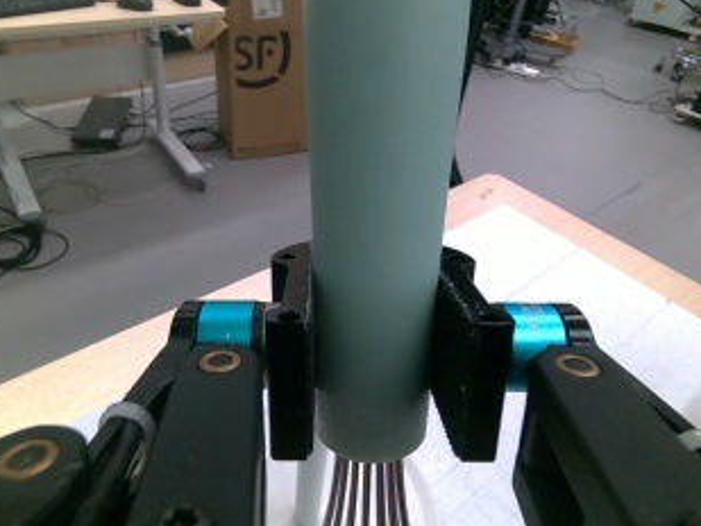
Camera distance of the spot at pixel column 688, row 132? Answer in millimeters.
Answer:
It's about 3049 mm away.
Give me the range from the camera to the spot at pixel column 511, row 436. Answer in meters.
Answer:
It's roughly 0.465 m from the lens.
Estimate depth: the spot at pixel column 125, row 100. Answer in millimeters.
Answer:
That's 2296 mm.
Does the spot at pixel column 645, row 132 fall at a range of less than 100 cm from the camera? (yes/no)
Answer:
No.
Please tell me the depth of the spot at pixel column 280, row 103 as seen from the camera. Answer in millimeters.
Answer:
I'd say 2019 mm.
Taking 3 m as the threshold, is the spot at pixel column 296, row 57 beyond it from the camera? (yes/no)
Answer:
No.
